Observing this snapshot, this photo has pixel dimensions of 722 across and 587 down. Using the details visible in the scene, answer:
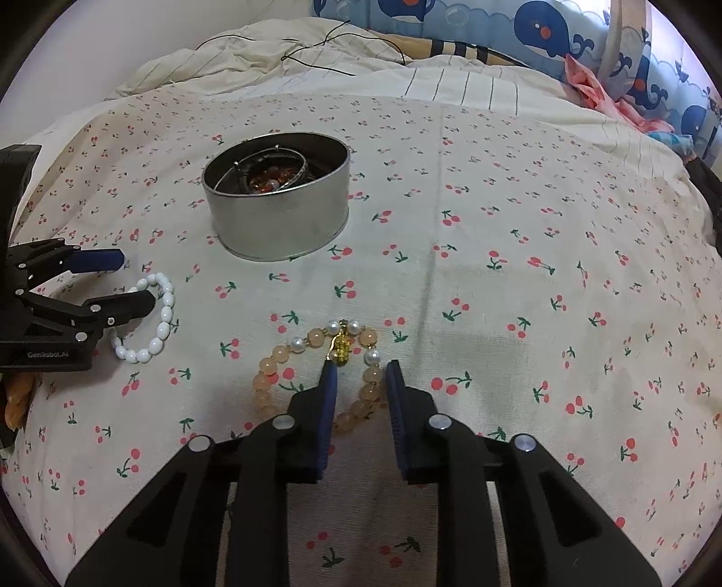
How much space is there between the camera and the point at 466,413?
106 millimetres

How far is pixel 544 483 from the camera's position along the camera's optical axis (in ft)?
0.16

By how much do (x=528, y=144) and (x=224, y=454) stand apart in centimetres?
41.2

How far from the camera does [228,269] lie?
15.1cm

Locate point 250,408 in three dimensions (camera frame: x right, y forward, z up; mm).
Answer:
(-49, 110, -47)

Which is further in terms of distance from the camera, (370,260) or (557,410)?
(370,260)

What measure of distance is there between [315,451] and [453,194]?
19.2 centimetres

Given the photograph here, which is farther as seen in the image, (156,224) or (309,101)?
(309,101)

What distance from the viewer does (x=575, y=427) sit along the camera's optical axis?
3.79 inches

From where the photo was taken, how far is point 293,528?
0.07 m

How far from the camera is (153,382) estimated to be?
11.2 centimetres

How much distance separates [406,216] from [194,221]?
16.0 centimetres

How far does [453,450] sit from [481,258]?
0.12 metres

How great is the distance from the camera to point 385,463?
0.302 ft

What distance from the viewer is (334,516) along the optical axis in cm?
7.7

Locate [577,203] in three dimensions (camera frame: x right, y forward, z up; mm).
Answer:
(198, 187, 92)

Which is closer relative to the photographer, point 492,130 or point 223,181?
point 223,181
